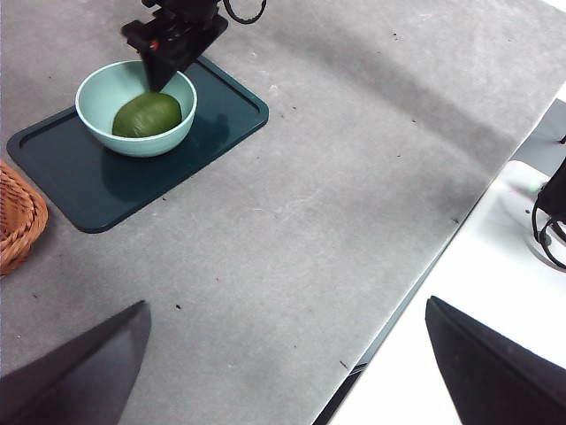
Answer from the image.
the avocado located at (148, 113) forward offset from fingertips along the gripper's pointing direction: 0.33 metres
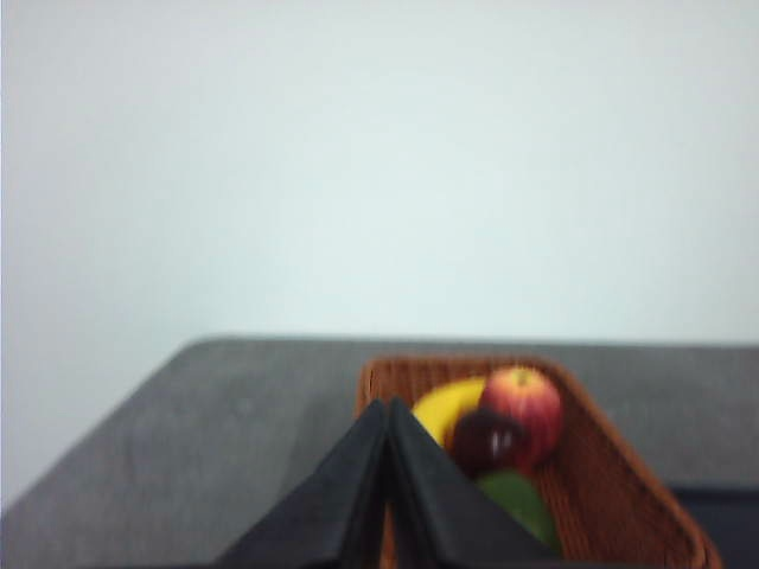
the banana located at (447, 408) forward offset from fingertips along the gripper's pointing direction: 0.26 metres
